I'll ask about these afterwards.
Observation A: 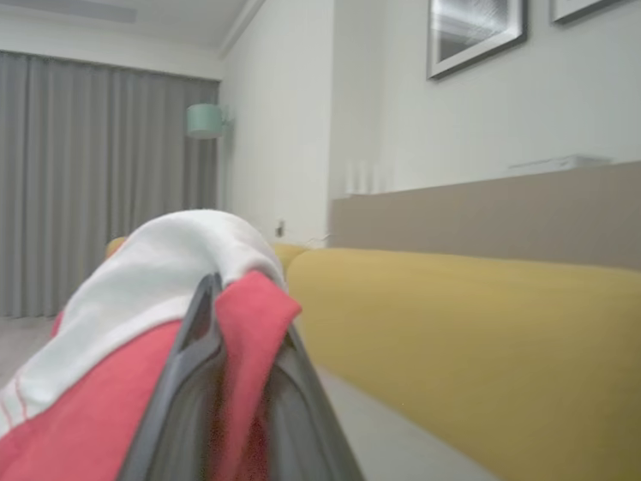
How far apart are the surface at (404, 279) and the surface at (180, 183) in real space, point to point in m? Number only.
2.923
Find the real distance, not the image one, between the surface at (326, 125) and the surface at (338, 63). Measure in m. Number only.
0.290
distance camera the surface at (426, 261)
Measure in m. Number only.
1.093
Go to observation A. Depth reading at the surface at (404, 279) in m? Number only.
1.053
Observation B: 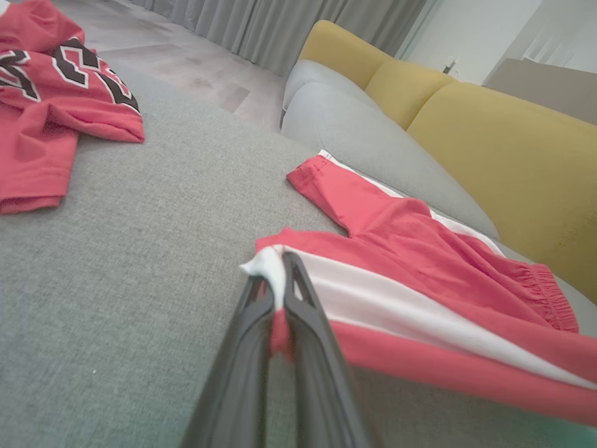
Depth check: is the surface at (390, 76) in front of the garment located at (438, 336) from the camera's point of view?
No
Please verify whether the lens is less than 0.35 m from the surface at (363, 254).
Yes
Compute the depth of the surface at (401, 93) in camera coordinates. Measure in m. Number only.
1.942
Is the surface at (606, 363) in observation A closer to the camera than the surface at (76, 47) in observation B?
No
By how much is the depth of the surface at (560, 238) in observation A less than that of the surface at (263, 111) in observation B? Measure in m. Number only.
0.913
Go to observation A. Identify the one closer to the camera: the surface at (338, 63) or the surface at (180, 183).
surface at (338, 63)
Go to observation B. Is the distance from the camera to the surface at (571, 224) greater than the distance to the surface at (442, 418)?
Yes
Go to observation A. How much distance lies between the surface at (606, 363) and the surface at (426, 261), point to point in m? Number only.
0.464
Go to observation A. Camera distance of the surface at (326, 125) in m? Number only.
2.012
